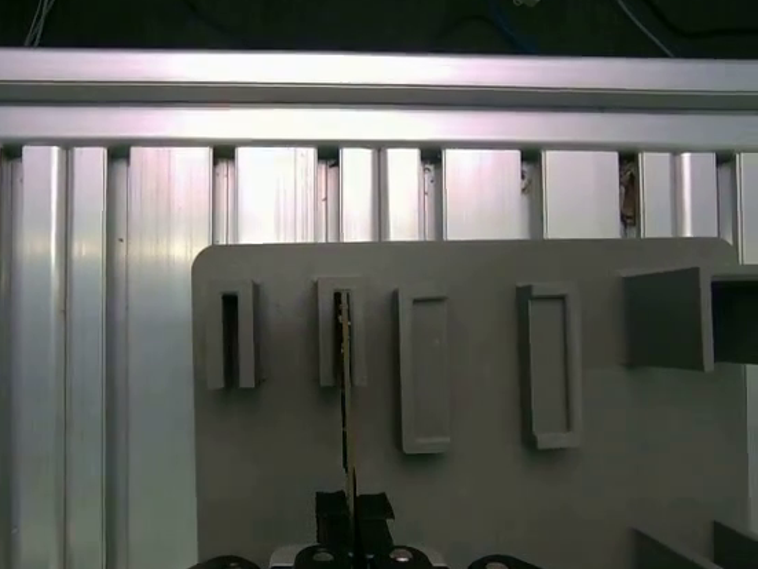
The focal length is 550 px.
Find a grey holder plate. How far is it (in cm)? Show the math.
Pixel: (512, 437)
Edge pixels: (195, 423), (744, 418)
Apparent size = √((744 - 195)² + (423 - 418)²) = 549 px
Real size ≈ 20.8 cm
Depth = focal length × real size / apparent size = 550 × 20.8 / 549 = 20.8 cm
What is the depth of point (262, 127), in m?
0.209
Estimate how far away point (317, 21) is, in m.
1.059
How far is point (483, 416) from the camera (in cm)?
20.0
